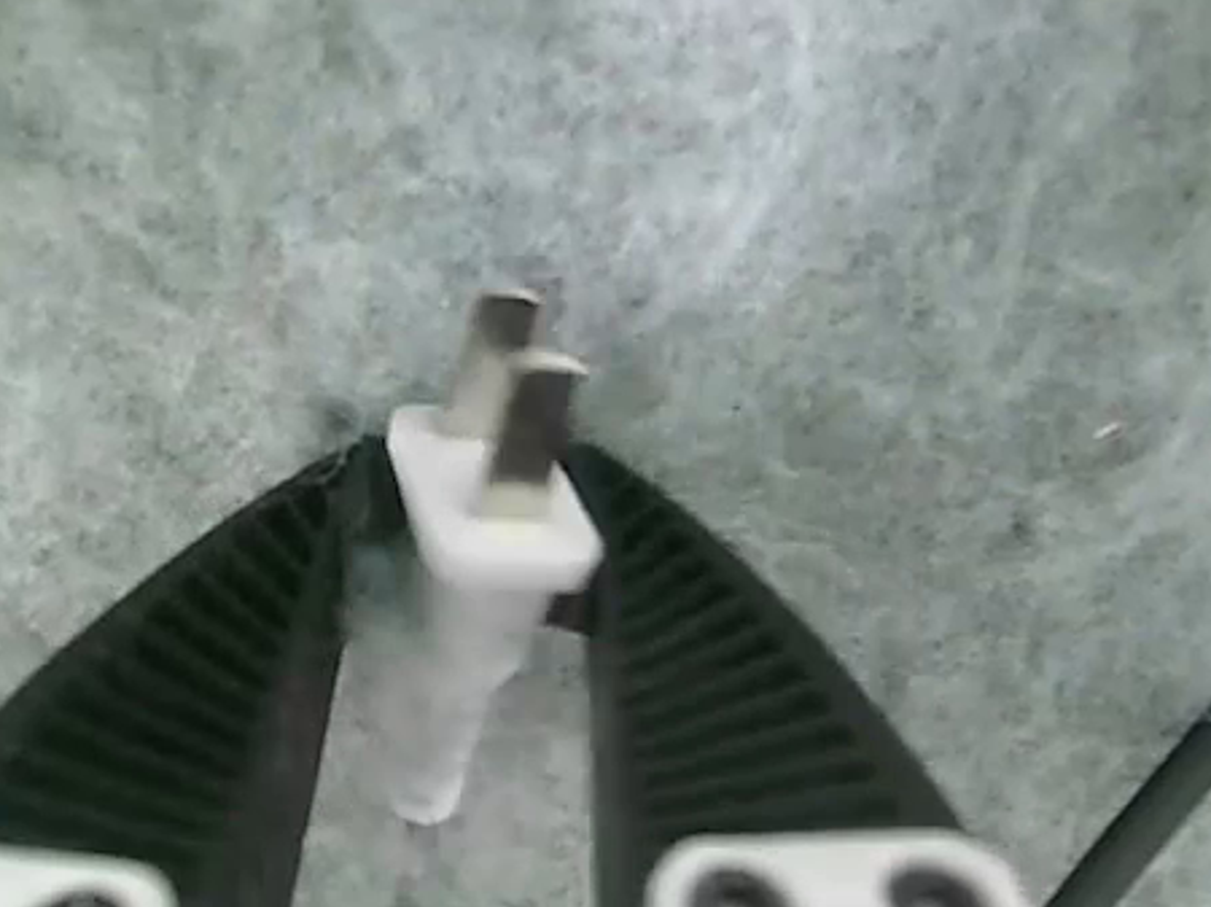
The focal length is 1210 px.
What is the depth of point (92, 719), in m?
0.085
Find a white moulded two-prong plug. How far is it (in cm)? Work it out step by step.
Pixel: (509, 542)
Edges: (421, 557), (602, 556)
Apparent size = √((602 − 421)² + (557 − 556)²) = 181 px
Physical size ≈ 1.5 cm
Distance = focal length × physical size ÷ apparent size = 1210 × 1.5 ÷ 181 = 10.0 cm
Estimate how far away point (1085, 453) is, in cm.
13.0
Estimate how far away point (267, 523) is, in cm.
10.7
